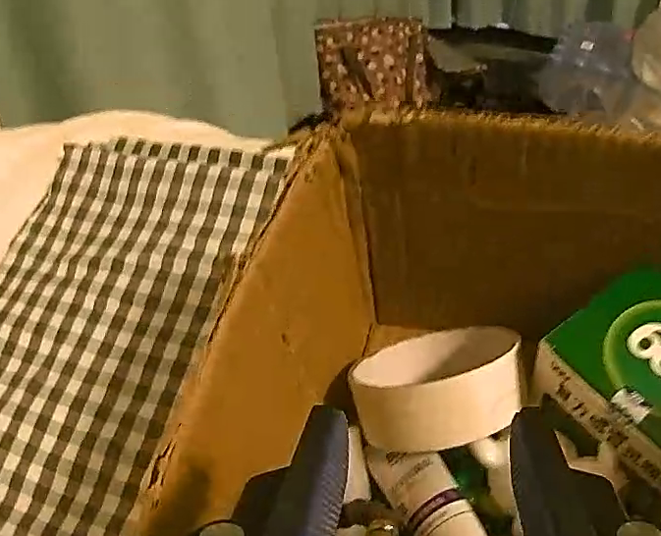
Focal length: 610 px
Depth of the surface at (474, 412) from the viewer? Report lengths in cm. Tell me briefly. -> Around 22.8 cm.
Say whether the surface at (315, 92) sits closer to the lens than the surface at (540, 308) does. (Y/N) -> N
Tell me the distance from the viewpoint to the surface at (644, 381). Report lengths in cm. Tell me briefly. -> 20.6 cm, roughly.
